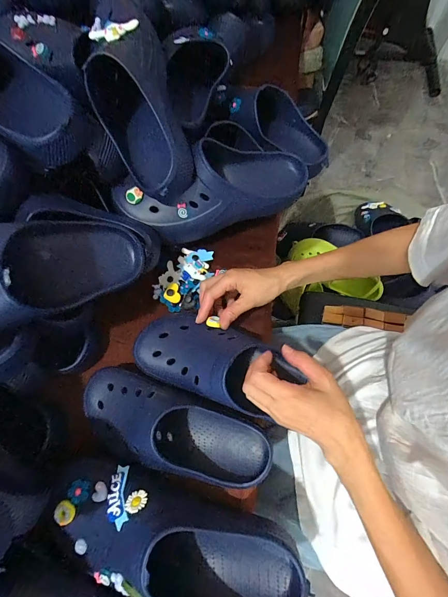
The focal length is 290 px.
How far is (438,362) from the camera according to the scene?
0.927 feet

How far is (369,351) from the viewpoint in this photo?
467 millimetres

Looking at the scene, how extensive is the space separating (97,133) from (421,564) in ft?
1.91

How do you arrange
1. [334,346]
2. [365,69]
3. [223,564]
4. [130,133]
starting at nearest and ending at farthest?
1. [223,564]
2. [130,133]
3. [334,346]
4. [365,69]

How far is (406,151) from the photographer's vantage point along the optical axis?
1.38 m

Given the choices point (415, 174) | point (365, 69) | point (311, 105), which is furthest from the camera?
point (365, 69)

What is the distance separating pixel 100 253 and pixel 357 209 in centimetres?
90.0

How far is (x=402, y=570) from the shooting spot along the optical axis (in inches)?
10.40

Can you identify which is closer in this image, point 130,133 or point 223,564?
point 223,564

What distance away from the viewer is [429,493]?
10.09 inches

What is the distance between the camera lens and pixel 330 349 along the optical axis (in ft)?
1.62

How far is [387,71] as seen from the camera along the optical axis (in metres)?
1.55

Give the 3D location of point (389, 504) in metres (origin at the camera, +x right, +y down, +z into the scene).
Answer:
(0.158, 0.196, 0.276)

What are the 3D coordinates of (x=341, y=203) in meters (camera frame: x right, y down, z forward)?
(0.419, -0.338, 1.030)

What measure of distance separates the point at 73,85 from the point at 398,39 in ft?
6.00

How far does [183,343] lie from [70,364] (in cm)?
17.8

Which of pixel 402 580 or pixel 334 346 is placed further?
pixel 334 346

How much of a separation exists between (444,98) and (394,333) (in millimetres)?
1686

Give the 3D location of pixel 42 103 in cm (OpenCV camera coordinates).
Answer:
(-22.4, -24.0, 35.7)

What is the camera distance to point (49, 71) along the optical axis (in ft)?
1.45

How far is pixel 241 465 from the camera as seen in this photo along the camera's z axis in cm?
37.3

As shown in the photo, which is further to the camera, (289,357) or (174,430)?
(174,430)

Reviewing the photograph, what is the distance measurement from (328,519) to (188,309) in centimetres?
36.7
